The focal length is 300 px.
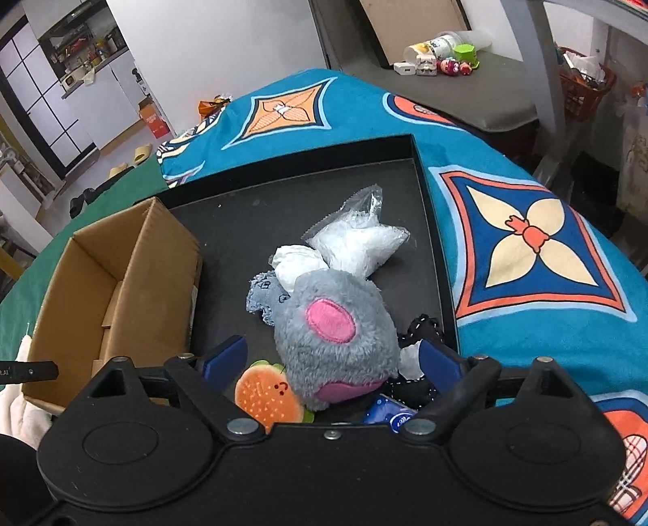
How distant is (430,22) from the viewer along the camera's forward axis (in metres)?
0.575

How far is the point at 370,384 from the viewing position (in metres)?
0.150

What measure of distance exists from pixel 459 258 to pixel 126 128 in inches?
113.11

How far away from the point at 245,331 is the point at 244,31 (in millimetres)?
1539

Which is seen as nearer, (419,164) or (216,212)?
(419,164)

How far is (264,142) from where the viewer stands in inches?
17.34

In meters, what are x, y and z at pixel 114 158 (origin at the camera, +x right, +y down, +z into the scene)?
(-1.793, -0.892, 1.894)

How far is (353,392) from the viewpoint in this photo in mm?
151

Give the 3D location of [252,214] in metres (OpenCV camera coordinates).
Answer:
(-0.093, -0.060, 0.339)

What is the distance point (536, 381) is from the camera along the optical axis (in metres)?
0.068

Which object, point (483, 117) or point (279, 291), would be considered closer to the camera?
point (279, 291)

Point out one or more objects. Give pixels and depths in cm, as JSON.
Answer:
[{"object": "blue patterned blanket", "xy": [526, 243], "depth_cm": 23.3}, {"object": "burger plush", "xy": [269, 394], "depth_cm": 18.9}, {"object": "black tray", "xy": [308, 169], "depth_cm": 34.6}, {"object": "black cloth", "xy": [420, 328], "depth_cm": 19.8}, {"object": "grey plush toy", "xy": [337, 336], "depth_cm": 14.4}, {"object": "grey bench", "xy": [477, 81], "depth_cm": 49.0}]

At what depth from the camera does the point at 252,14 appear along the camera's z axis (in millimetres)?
1065

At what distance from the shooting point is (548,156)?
0.491 m

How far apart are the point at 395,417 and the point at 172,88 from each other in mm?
1607

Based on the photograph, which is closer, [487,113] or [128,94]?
[487,113]

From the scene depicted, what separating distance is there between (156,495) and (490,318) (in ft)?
0.781

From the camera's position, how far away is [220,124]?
1.662 feet
